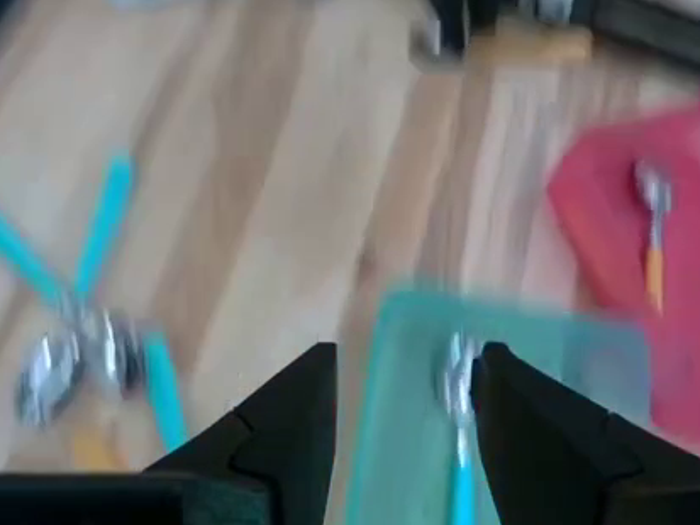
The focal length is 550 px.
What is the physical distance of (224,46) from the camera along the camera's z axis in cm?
46.7

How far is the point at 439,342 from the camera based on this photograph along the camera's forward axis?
41.1 centimetres

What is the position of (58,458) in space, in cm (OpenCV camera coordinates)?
(-18.6, 12.5, 34.7)

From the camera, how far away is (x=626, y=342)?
36.9 cm

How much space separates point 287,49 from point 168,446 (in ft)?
1.089

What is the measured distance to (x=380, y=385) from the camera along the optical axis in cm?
39.4

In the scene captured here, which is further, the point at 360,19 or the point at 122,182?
the point at 360,19

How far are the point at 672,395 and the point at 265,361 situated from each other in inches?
11.92

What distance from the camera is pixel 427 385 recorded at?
0.399 meters

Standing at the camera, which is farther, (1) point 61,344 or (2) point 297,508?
(1) point 61,344

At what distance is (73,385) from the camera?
35.1cm

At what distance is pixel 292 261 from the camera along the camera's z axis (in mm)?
414

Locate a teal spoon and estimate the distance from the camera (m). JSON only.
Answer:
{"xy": [461, 517], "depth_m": 0.365}

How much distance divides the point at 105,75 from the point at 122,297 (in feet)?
0.608

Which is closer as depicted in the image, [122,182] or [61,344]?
[61,344]

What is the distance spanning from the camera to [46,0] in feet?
1.488

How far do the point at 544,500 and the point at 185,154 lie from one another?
40.5 cm

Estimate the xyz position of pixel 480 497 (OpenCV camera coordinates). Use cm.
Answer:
(9.1, 16.4, 37.7)
